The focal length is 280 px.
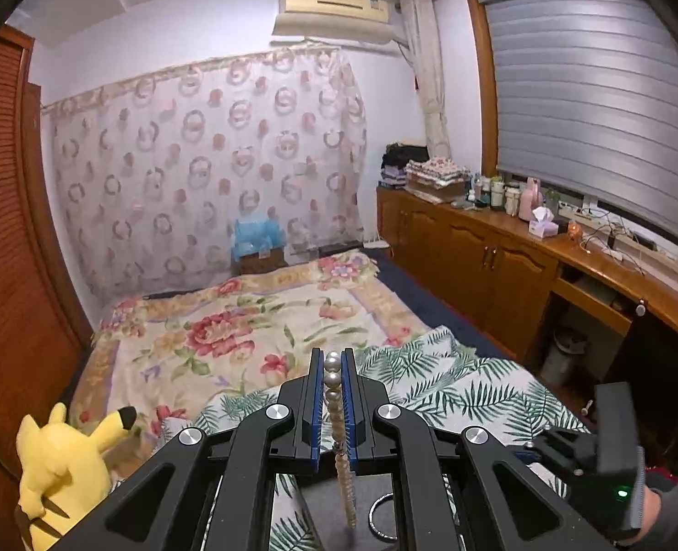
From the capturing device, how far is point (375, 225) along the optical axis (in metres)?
2.311

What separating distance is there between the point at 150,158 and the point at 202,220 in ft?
1.912

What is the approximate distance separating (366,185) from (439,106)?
86.5 centimetres

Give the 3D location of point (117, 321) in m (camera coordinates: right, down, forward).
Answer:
(-0.986, 0.192, 0.959)

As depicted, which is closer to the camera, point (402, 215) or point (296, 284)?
point (296, 284)

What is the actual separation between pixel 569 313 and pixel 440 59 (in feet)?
6.278

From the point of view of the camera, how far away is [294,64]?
154.1cm

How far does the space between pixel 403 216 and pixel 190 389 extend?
1.725 metres

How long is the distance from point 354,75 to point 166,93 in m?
1.336

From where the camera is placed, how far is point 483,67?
1.302 meters

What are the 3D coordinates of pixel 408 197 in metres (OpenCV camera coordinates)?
(0.480, -0.542, 1.861)

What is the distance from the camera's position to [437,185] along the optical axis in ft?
5.114

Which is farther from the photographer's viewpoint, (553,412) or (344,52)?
(344,52)

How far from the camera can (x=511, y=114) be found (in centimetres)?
134.3

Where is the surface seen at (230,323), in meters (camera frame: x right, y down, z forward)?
(-0.425, 0.186, 1.040)

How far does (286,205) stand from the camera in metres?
1.953

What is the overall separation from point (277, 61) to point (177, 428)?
2.082 metres

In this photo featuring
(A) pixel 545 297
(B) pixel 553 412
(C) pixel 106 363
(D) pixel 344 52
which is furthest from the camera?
(D) pixel 344 52

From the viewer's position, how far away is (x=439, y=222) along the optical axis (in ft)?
5.349

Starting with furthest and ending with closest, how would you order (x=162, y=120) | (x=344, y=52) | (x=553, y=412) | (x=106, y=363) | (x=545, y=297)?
1. (x=344, y=52)
2. (x=162, y=120)
3. (x=545, y=297)
4. (x=106, y=363)
5. (x=553, y=412)

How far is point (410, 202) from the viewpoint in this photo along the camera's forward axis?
1851mm

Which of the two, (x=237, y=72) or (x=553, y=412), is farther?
(x=237, y=72)

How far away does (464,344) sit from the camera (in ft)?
2.862
